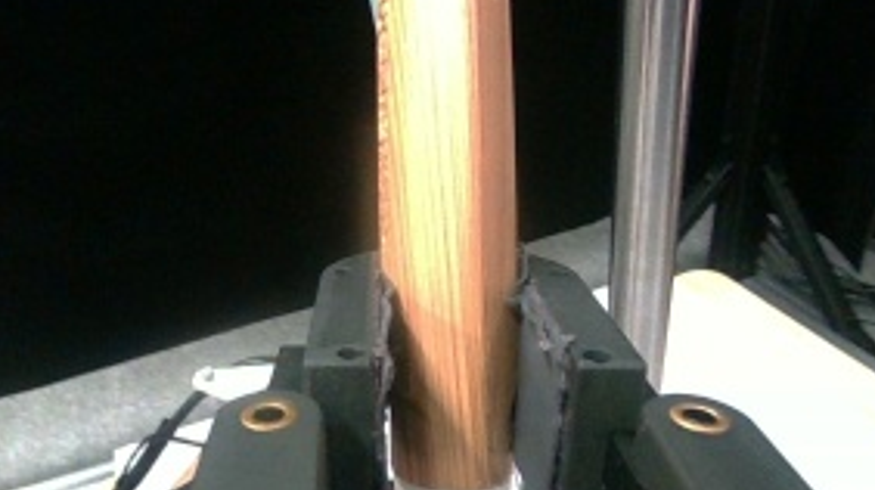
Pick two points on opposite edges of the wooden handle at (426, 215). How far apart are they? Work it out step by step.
Physical size ≈ 2.0 cm
Endpoints: (380, 215), (513, 215)
Apparent size = 513 - 380 = 133 px
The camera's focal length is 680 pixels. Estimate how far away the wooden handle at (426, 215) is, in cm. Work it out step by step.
Distance from the camera = focal length · physical size / apparent size = 680 · 2.0 / 133 = 10.2 cm
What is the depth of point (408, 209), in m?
0.099
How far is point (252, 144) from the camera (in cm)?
126.7
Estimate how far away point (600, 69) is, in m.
1.427
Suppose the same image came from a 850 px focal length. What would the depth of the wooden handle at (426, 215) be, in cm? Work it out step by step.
Distance from the camera = focal length · physical size / apparent size = 850 · 2.0 / 133 = 12.8 cm
